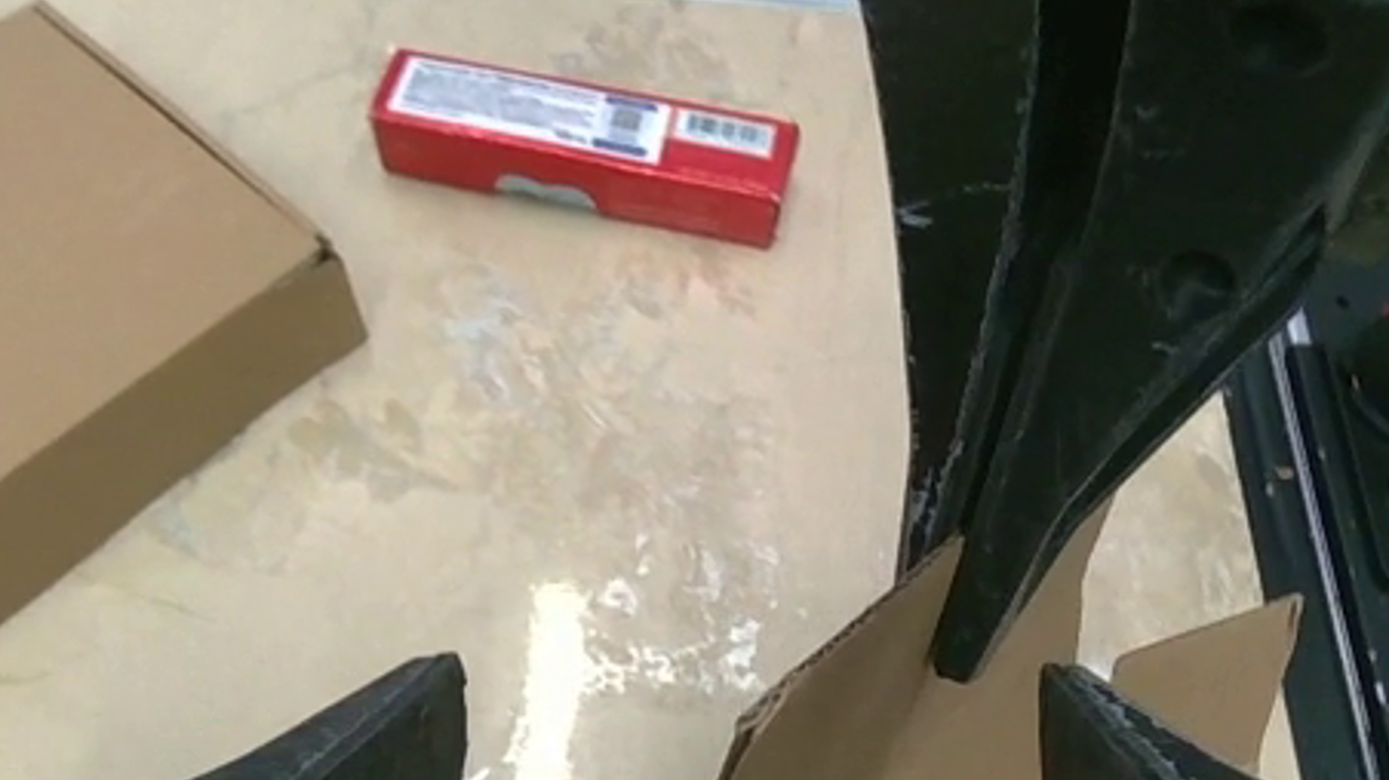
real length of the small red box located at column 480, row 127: 19 centimeters
